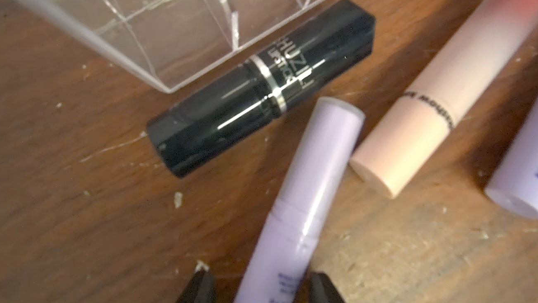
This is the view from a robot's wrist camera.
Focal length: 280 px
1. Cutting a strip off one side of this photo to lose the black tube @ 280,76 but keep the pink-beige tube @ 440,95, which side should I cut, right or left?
Left
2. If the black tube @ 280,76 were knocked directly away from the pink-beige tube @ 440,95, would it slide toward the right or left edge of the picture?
Left
